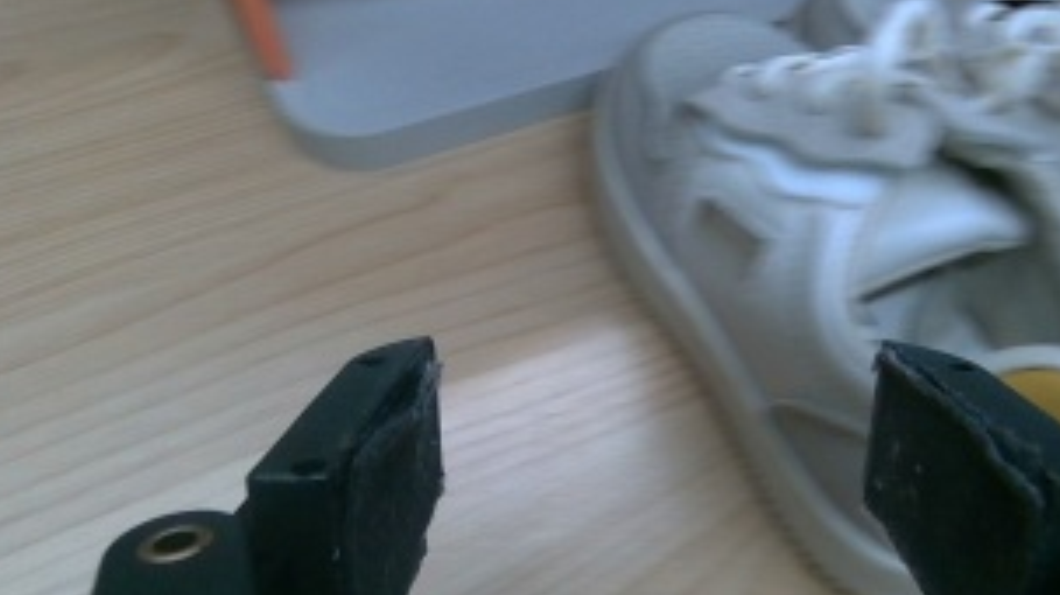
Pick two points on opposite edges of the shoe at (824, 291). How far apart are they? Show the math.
Physical span ≈ 7.8 cm
Endpoints: (705, 377), (1035, 140)
Apparent span = √((1035 − 705)² + (377 − 140)²) = 406 px
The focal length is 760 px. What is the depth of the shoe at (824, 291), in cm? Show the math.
Distance from the camera = focal length × physical span / apparent span = 760 × 7.8 / 406 = 14.6 cm
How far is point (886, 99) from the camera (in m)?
0.139
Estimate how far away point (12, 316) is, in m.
0.175
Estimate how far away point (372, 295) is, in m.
0.189
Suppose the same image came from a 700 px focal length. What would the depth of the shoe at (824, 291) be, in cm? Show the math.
Distance from the camera = focal length × physical span / apparent span = 700 × 7.8 / 406 = 13.4 cm
